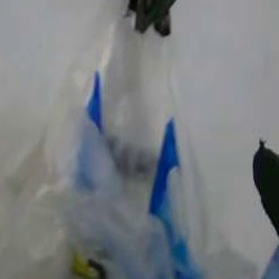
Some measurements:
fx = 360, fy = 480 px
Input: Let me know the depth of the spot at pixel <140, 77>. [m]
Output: 0.443 m
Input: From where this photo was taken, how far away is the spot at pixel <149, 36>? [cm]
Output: 45.2 cm
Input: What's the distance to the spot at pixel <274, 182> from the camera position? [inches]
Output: 4.8 in
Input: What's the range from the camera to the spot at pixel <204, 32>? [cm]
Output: 49.5 cm
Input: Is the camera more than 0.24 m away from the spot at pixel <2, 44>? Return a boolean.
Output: true
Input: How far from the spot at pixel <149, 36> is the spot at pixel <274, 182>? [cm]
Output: 34.7 cm
